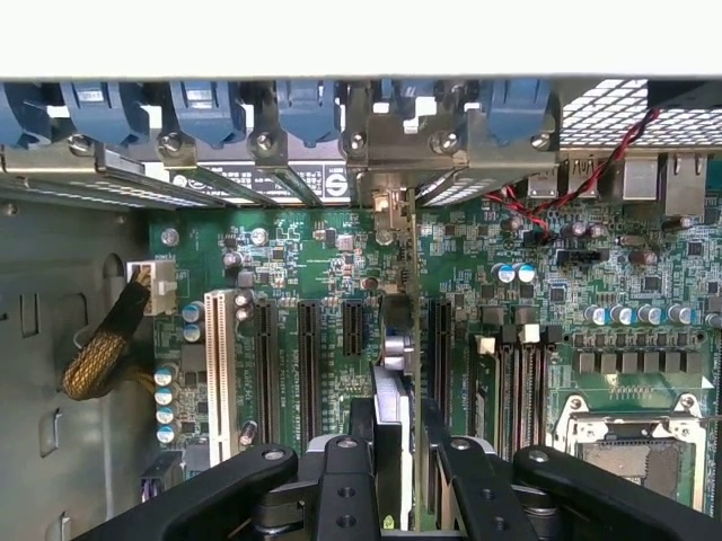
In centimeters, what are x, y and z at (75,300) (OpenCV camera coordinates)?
(-10.7, 0.9, 16.5)

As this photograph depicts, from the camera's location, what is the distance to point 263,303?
205 mm

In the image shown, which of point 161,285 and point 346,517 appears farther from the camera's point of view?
point 161,285

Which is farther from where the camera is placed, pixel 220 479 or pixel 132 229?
pixel 132 229

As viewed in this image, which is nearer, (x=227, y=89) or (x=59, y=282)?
(x=227, y=89)

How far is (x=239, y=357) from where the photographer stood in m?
0.210

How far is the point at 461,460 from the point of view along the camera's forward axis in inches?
3.86

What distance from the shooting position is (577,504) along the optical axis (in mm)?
90

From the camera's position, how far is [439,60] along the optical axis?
55 mm

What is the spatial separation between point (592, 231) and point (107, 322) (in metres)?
0.199

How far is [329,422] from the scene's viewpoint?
0.214m

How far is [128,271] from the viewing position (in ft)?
0.603

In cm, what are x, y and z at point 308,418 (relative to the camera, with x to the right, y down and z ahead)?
(-2.5, 6.8, 21.2)

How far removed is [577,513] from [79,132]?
133mm

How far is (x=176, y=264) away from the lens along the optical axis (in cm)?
20.8

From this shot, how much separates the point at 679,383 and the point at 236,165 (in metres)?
0.230

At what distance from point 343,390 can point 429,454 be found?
105 millimetres

